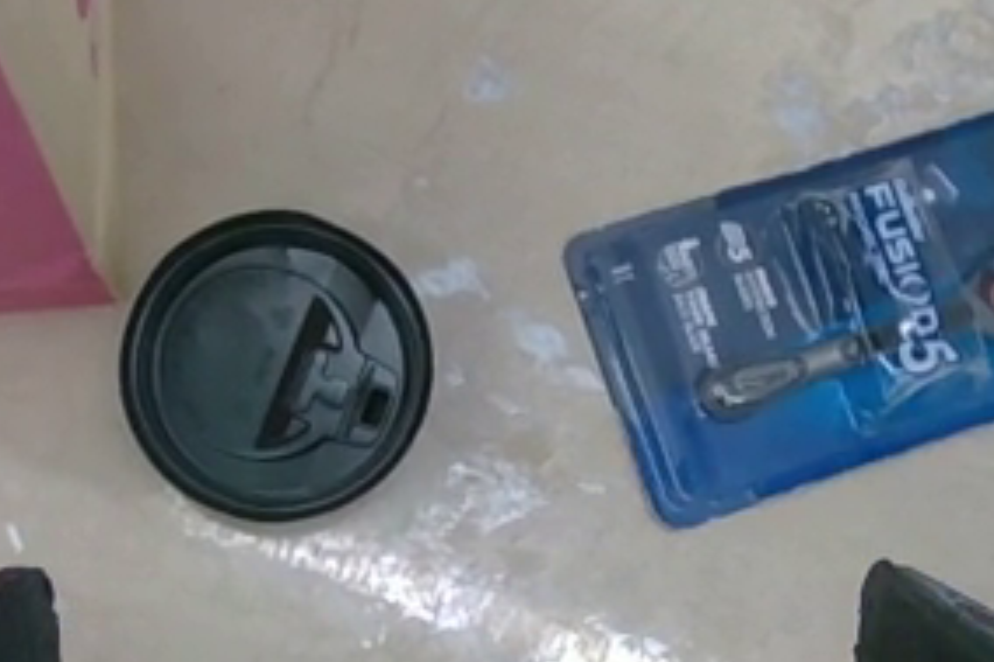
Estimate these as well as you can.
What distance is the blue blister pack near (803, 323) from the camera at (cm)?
Around 47 cm.

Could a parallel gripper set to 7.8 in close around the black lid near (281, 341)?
Yes.

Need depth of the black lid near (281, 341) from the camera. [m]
Around 0.42 m.

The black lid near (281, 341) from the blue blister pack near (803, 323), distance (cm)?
Around 18 cm.

